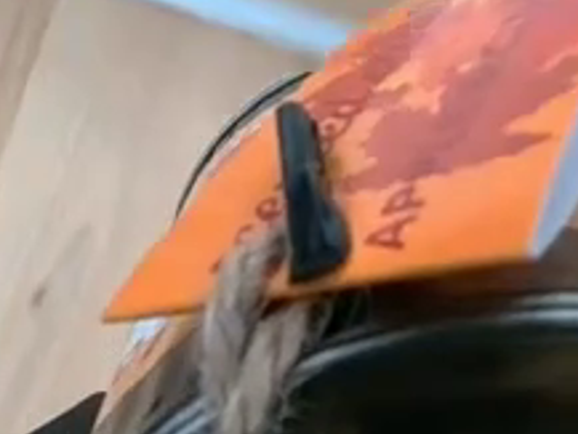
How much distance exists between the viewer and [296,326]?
0.218ft

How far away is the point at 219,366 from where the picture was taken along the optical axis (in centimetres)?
6.6

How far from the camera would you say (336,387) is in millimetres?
65

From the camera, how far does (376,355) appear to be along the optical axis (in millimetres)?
64

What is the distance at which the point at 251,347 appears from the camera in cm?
6.7

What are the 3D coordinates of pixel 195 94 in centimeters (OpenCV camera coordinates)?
(-3.4, -4.6, 33.7)

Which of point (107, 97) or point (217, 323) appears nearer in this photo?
point (217, 323)

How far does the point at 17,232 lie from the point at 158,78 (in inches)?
3.06

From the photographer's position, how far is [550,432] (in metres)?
0.069

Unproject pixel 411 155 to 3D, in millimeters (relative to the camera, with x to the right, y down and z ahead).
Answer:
(11, -5, 75)

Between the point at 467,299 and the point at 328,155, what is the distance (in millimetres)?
27

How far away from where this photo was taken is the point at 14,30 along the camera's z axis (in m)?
0.341

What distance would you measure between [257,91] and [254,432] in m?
0.283

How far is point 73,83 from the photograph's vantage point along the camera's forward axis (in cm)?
33.7

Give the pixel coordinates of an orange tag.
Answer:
[422,94]
